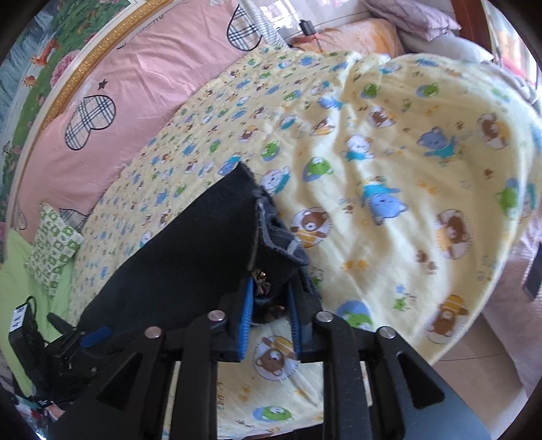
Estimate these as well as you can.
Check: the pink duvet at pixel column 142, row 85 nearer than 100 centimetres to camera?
Yep
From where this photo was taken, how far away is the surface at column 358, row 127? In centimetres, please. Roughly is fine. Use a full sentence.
From where the picture was taken, the surface at column 358, row 127 is about 17 centimetres away.
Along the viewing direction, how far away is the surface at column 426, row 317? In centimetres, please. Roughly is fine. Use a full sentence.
The camera is separated from the surface at column 426, row 317 by 9 centimetres.
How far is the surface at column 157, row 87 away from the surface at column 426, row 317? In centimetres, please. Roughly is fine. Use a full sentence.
The distance from the surface at column 157, row 87 to the surface at column 426, row 317 is 74 centimetres.
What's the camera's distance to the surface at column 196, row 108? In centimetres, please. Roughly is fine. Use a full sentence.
The surface at column 196, row 108 lies at roughly 47 centimetres from the camera.
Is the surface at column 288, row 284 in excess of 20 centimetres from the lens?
Nope
